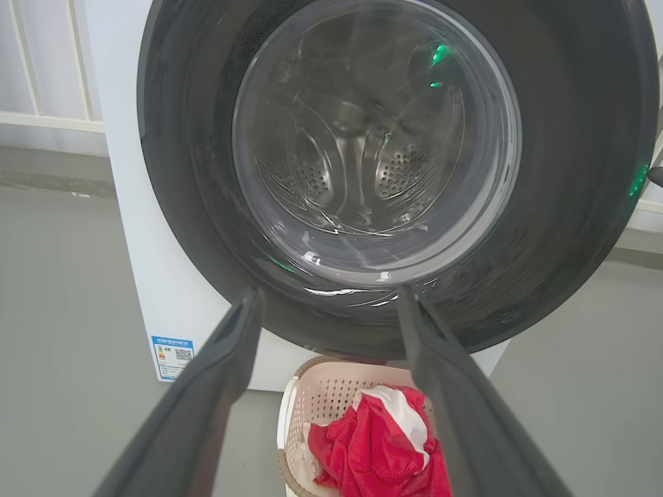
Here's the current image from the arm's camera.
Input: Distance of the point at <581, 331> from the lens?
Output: Its depth is about 39.2 inches.
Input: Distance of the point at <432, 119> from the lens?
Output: Its depth is about 16.1 inches.
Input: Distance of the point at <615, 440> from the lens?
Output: Its depth is about 26.4 inches.
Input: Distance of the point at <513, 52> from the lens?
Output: Its depth is about 13.4 inches.
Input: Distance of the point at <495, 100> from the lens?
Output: Its depth is about 14.7 inches.
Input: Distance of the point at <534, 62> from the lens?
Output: Its depth is about 13.3 inches.
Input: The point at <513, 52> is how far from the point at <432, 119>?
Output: About 4.0 inches.
